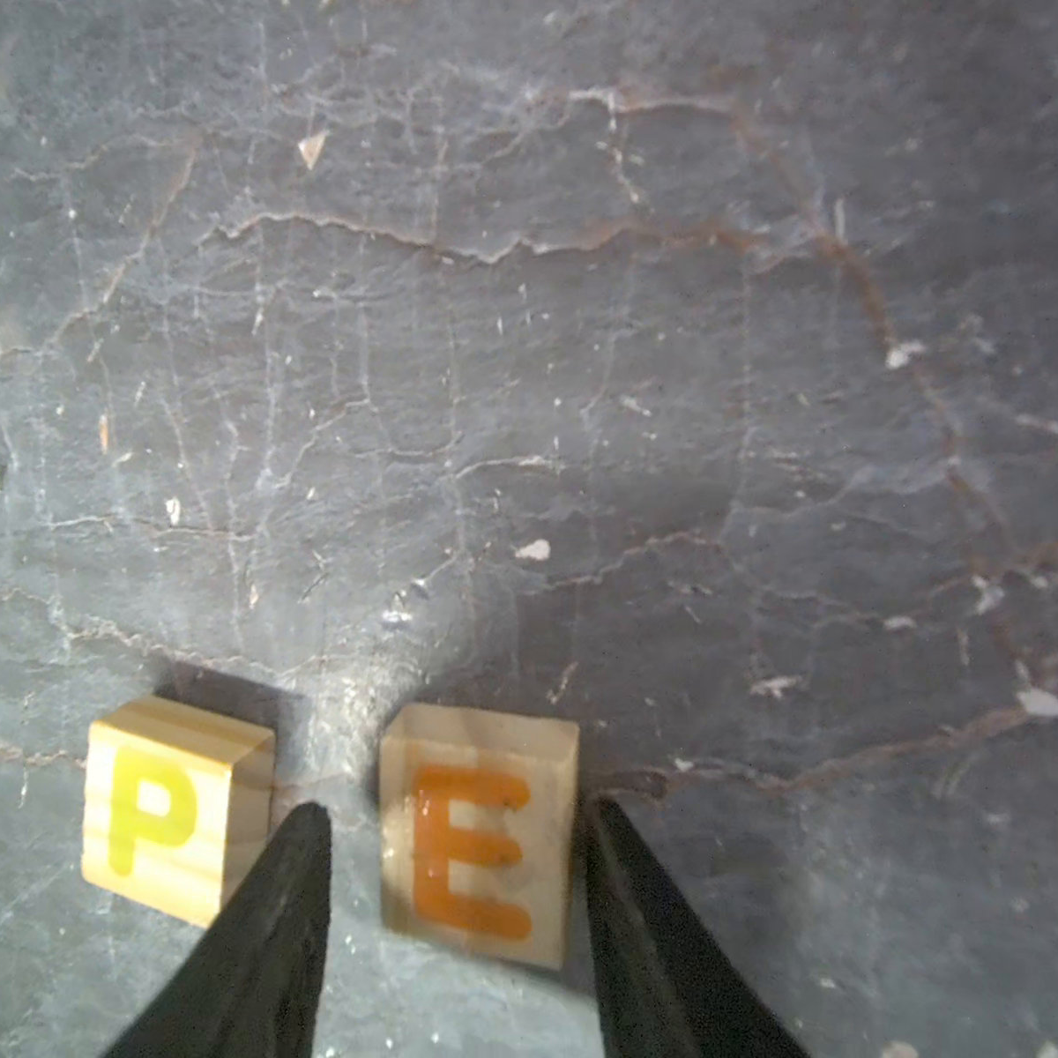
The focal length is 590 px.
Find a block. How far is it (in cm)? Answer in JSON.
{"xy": [477, 773], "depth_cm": 8.9}
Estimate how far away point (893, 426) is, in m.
0.084
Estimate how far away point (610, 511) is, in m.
0.095
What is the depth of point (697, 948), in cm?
6.5
